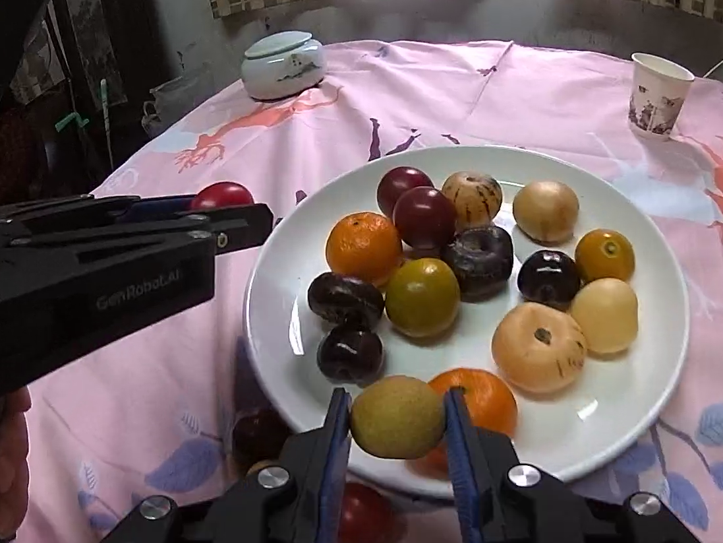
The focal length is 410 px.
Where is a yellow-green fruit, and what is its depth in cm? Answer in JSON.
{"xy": [397, 416], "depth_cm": 10.9}
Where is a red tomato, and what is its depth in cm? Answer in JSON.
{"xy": [363, 517], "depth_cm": 14.6}
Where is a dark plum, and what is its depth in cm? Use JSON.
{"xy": [258, 435], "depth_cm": 17.9}
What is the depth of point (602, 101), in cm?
41.3
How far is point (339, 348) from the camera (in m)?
0.196
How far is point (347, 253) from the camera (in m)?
0.230
